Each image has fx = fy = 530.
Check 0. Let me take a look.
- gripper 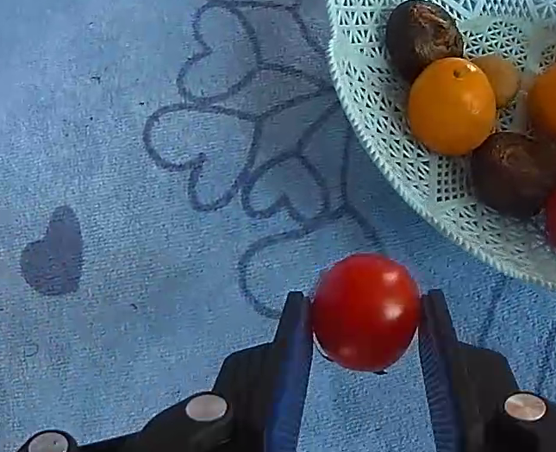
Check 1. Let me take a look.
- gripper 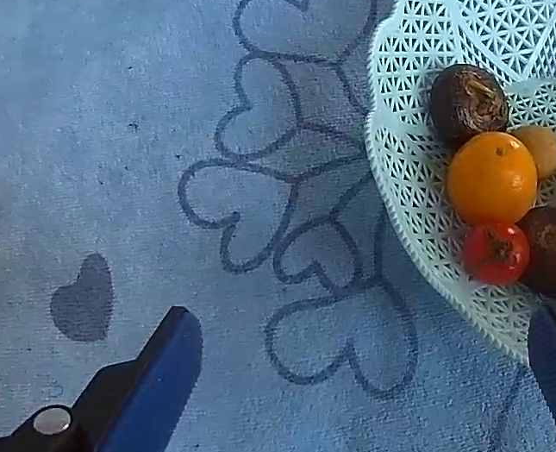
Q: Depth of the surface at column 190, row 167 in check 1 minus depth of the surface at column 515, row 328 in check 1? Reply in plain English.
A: Close to 5.3 cm.
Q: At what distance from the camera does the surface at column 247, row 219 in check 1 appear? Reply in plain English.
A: 22.7 cm or so.
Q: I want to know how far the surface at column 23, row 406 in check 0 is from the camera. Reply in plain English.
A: Depth: 19.4 cm.
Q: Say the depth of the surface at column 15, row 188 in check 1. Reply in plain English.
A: 23.4 cm from the camera.
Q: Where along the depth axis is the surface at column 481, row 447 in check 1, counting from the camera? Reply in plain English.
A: Estimated at 19.6 cm.
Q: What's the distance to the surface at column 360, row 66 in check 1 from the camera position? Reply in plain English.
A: 24.7 cm, roughly.
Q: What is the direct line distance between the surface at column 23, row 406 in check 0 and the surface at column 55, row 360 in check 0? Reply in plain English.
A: Around 2.5 cm, point to point.
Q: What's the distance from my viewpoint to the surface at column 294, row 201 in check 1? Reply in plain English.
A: It's 22.9 cm away.
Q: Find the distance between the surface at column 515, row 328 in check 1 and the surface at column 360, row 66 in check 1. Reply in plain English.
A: That's roughly 14.2 cm.
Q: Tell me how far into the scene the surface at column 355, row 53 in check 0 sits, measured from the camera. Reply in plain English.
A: About 20.9 cm from the camera.
